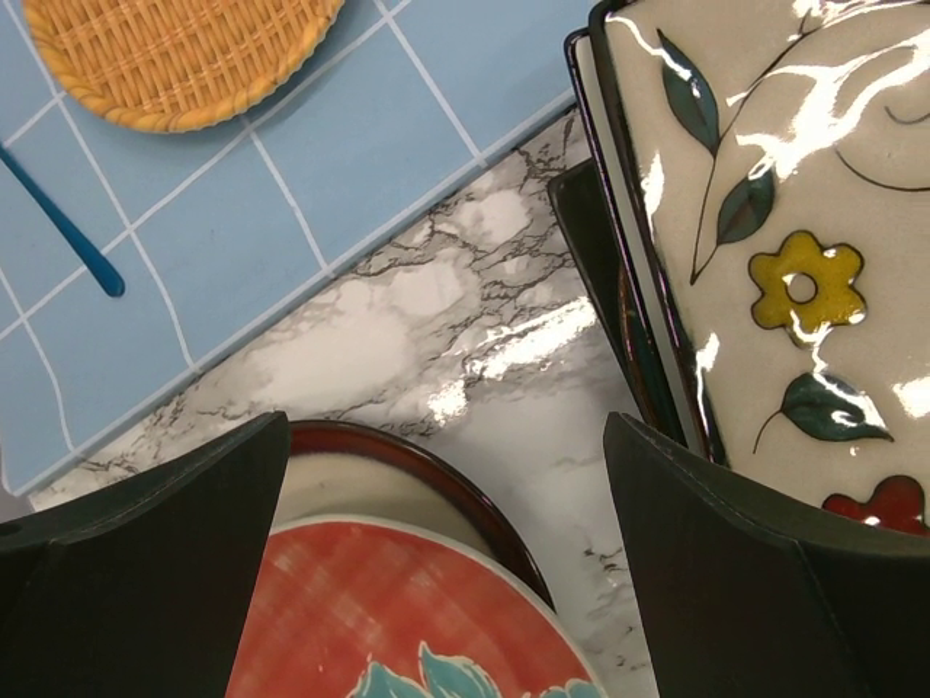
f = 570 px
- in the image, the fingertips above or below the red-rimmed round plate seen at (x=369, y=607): above
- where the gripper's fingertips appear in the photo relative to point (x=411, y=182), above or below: below
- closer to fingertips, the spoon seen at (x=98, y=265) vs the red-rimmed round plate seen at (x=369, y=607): the red-rimmed round plate
